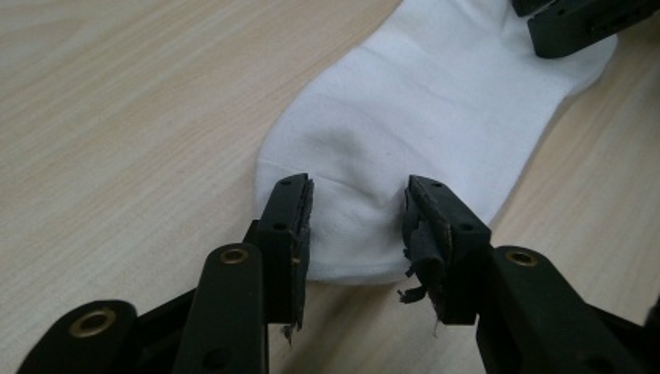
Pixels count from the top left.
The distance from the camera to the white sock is 14.5 centimeters.
